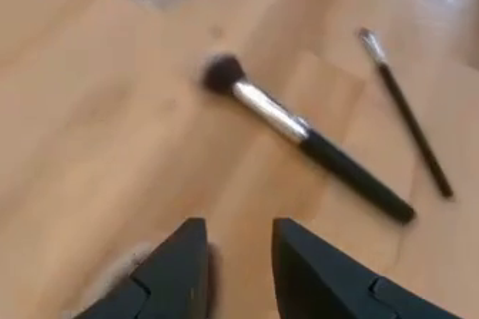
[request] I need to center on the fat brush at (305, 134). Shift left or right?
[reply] Right, I think.
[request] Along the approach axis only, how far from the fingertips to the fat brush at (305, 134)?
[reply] Still 15.4 centimetres.
